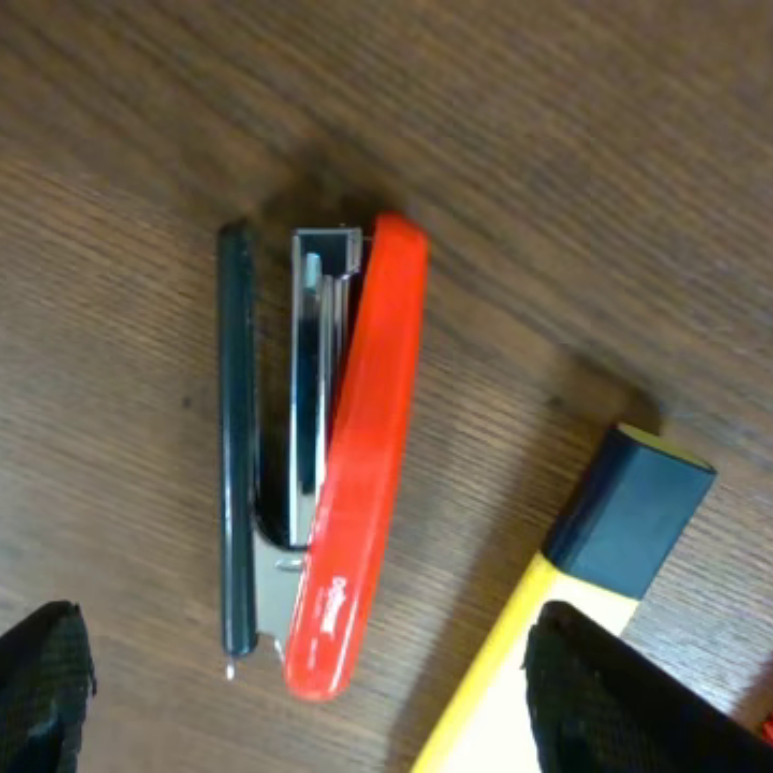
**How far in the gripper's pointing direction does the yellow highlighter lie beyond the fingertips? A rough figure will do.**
Approx. 2 inches.

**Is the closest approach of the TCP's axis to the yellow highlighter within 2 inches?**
no

